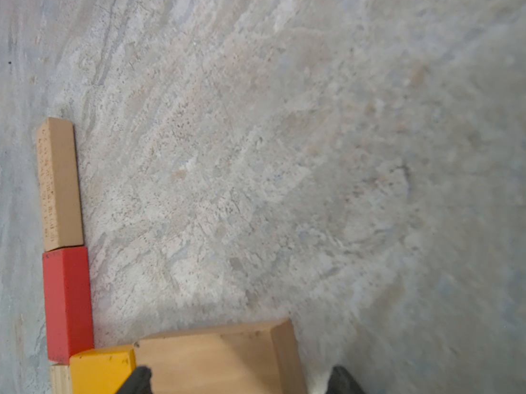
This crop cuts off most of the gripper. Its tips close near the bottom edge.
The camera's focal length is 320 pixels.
Q: How far does the hand need to go straight ahead to be even with the red block @ 67,287? [millimetres] No need to be exact.
A: 78
Q: Say whether the plain wooden block @ 229,370 is less than 30 mm from the pincer tips. (Y/N)
A: Y
Q: What advance is still needed to bring the fingertips level with the yellow block @ 99,368? [millimetres] No need to be exact.
A: 41
Q: The red block @ 67,287 sideways from the fingers: how far? [millimetres] No need to be exact. Count right as positive.
A: -99
Q: How much do the fingers need to go left or right to get in line with the yellow block @ 99,368? [millimetres] No need to be exact. Count right as positive.
A: -70
